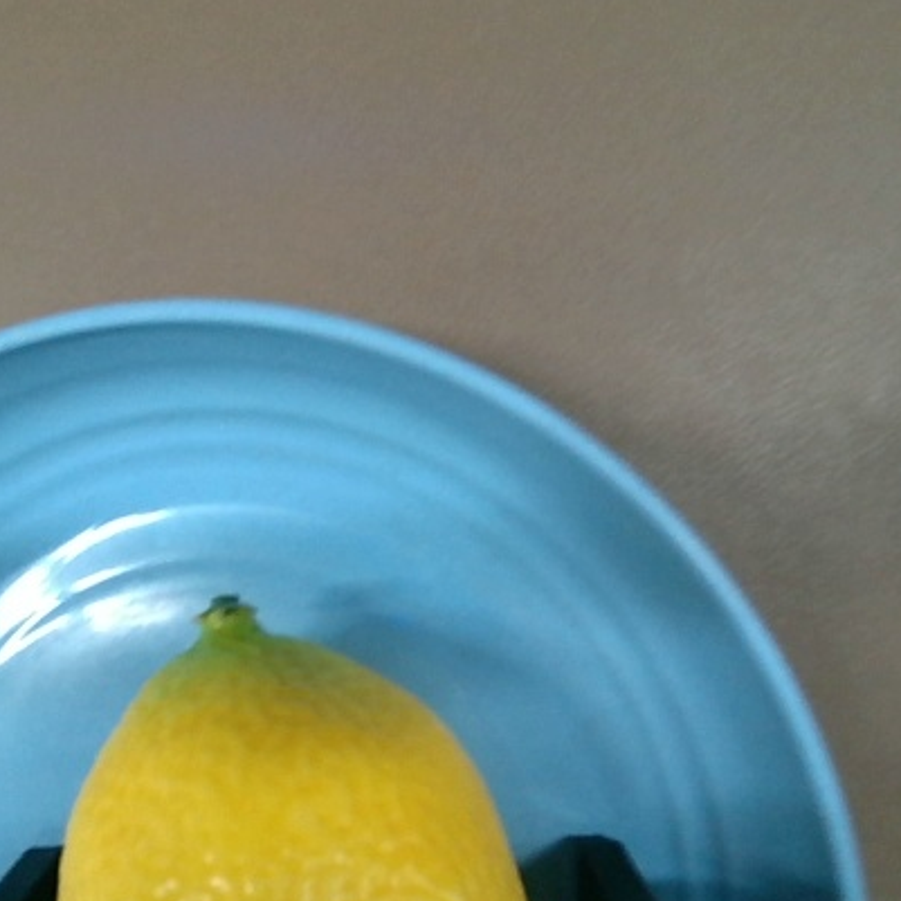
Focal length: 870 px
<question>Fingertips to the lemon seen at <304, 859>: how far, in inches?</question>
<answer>Looks like 2.6 inches.</answer>
